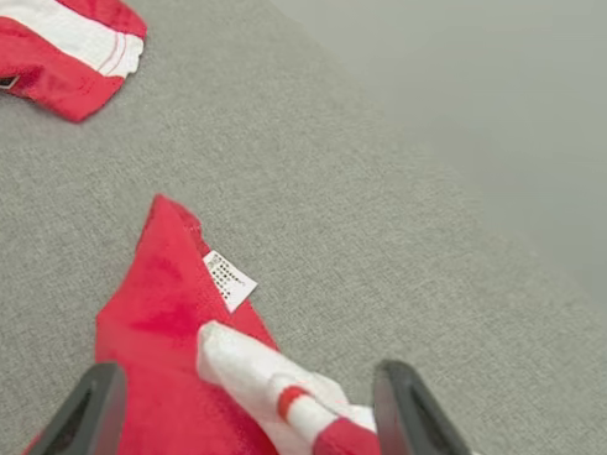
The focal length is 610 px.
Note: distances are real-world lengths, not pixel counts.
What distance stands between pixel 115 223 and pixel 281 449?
155 mm

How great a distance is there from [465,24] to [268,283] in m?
0.54

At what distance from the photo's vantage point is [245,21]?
451mm

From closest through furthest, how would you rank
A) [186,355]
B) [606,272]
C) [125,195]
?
1. [186,355]
2. [125,195]
3. [606,272]

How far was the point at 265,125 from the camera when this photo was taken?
36.0 cm

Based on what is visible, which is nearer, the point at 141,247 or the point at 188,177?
the point at 141,247

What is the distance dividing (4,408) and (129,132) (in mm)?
165

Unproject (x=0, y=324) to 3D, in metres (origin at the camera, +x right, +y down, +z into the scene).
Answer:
(-0.119, 0.037, 0.225)

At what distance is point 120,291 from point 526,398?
18.1 cm

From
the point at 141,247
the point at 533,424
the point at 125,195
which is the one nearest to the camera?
the point at 141,247

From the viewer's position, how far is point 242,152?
337 mm

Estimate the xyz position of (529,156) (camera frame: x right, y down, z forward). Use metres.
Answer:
(0.237, -0.072, 0.697)

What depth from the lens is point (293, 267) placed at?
11.22 inches

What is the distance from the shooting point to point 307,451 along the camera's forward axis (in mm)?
149

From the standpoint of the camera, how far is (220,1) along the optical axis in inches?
18.26

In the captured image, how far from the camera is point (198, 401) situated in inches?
6.75

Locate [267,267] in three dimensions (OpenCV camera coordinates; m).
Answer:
(-0.017, 0.019, 0.280)

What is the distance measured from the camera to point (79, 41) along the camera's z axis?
0.35m

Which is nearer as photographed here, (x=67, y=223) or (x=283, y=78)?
(x=67, y=223)

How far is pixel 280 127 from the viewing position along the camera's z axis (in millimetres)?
363

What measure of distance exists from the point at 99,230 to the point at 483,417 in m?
0.19

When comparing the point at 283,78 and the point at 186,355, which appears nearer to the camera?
the point at 186,355

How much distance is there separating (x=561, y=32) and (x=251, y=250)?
48.0 cm
